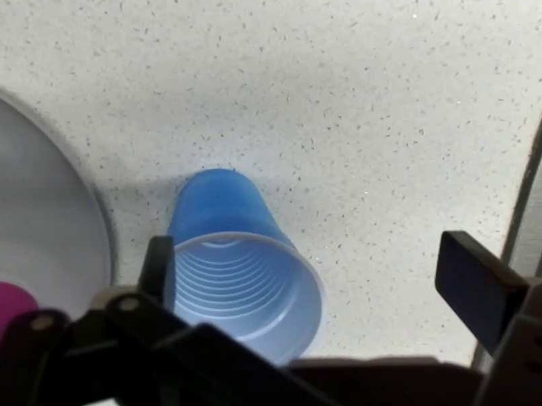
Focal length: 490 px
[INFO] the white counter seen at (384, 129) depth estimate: 32.8 cm
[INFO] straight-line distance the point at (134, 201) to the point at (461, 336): 27.8 cm
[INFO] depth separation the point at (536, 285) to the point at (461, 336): 28.5 cm
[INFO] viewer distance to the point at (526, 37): 31.5 cm
